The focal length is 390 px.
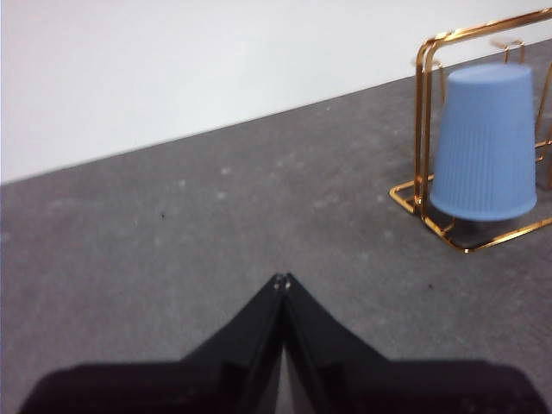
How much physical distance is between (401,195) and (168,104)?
0.454 meters

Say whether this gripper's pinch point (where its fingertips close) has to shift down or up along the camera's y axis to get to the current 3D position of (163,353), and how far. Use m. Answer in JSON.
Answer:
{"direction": "down", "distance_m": 0.089}

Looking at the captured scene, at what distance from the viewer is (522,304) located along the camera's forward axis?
0.293 meters

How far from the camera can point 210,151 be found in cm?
64.3

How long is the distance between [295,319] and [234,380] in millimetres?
36

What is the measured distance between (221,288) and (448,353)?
19.6 cm

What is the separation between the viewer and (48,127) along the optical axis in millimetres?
659

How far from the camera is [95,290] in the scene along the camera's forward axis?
1.286 ft

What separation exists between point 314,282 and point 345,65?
1.755 ft

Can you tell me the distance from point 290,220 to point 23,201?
0.438 meters

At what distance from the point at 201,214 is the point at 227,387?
0.434 meters

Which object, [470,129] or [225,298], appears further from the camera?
[225,298]

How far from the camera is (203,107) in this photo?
71.4 centimetres

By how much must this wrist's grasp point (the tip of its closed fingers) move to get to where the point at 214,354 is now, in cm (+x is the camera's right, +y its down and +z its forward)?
(-1.4, 0.3, -5.2)

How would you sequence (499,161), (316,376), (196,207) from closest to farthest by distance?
(316,376) < (499,161) < (196,207)

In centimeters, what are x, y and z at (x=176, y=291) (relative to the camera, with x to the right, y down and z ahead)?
(-10.0, 8.0, 37.0)

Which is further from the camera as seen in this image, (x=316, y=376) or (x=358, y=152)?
(x=358, y=152)

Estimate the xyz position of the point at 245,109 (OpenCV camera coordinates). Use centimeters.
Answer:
(-7.0, -18.6, 73.7)

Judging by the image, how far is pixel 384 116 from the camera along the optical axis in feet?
2.084

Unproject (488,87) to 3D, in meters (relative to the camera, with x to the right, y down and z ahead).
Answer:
(0.144, -0.084, 0.276)

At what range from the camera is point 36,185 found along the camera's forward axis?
25.49 inches

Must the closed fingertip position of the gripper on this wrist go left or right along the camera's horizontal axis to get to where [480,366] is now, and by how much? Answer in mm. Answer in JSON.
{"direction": "right", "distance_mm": 29}

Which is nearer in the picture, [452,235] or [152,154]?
[452,235]

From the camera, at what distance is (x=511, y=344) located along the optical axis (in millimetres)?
267

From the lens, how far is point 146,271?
40.4 centimetres

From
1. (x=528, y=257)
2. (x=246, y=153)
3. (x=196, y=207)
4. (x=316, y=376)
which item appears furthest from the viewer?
(x=246, y=153)

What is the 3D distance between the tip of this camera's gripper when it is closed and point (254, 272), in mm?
246
